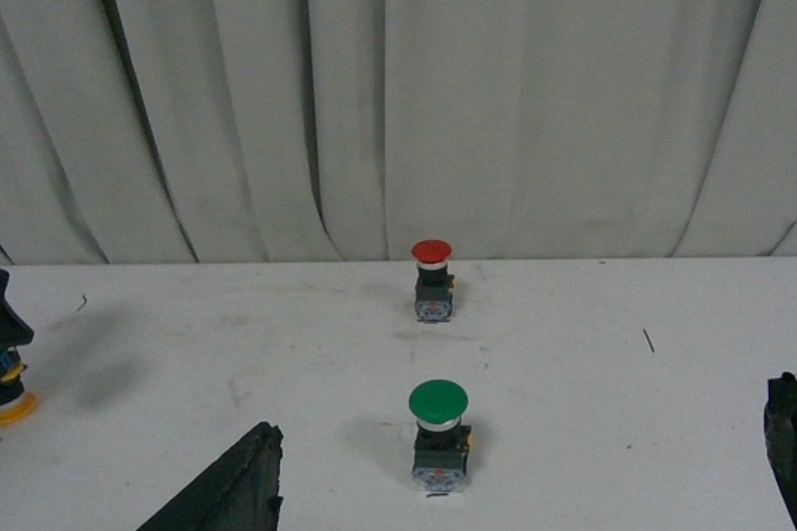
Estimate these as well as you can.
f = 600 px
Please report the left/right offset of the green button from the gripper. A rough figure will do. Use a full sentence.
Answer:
Compared with the fingertips, the green button sits off to the side by 17 millimeters to the left.
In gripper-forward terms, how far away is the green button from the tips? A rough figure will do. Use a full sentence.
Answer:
Measured along the approach axis, the fingertips are short of the green button by 223 millimeters.
